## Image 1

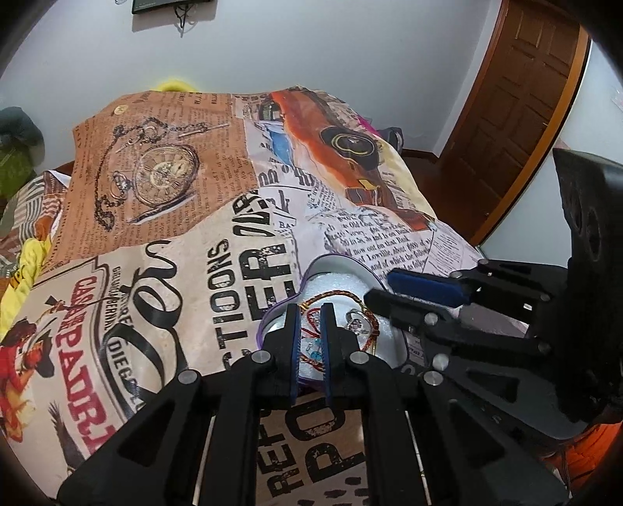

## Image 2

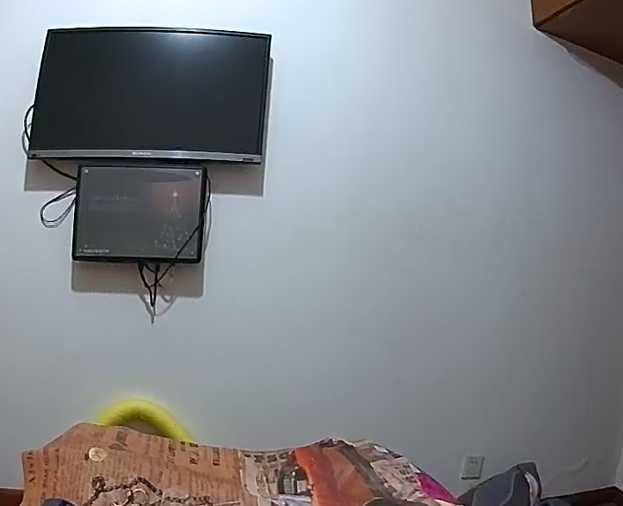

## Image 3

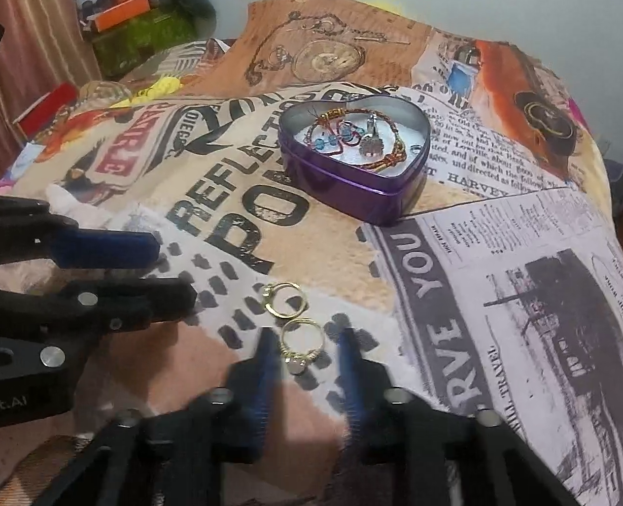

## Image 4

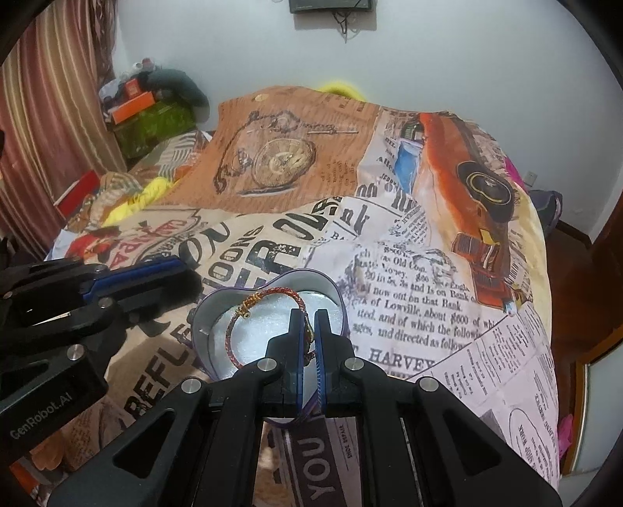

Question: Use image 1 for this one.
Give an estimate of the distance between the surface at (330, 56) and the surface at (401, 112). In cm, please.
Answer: 73.5

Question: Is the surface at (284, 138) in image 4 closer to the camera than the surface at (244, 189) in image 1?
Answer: Nope.

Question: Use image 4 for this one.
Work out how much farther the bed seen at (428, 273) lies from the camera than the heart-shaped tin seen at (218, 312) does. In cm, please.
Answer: 2.7

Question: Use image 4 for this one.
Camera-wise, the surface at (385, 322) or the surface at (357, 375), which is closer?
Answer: surface at (357, 375)

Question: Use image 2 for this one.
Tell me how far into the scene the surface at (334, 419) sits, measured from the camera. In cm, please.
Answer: 171.9

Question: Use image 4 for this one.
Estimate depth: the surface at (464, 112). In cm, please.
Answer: 86.3

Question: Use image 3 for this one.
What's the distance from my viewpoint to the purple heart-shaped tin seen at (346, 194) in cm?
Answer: 17.0

